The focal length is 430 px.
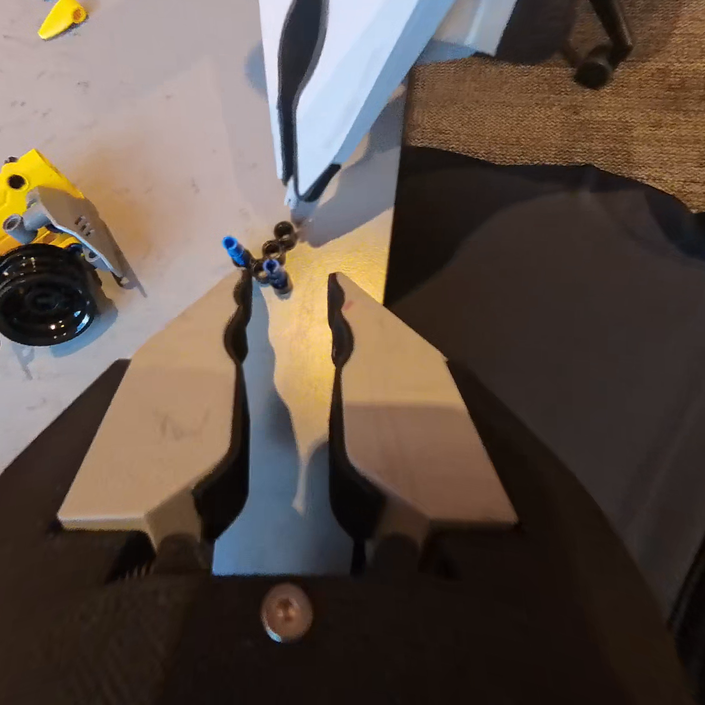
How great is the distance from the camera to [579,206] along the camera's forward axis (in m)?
0.270

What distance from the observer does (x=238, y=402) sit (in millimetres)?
84

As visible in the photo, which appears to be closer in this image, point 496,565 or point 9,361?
point 496,565

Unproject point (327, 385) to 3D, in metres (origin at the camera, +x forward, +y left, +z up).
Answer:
(0.151, 0.011, -0.011)

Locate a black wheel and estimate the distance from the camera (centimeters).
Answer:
[26, 270], 12.1 centimeters

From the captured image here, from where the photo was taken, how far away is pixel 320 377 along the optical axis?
15.1cm

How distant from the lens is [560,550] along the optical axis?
6.7cm

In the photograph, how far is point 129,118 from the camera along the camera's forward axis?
0.159m

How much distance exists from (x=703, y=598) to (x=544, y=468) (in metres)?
0.216

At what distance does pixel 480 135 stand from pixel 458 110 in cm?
7.2

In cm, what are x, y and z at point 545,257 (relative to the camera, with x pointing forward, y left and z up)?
(25.6, -10.5, 5.5)

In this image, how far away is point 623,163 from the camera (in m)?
0.871

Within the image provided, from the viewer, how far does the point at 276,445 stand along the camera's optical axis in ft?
0.488

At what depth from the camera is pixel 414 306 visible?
25.5 cm

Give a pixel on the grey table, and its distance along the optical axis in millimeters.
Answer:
[141,83], 161 millimeters

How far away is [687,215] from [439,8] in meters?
0.263

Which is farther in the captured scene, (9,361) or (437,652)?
(9,361)

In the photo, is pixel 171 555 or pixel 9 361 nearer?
pixel 171 555

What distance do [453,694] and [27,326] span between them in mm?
156
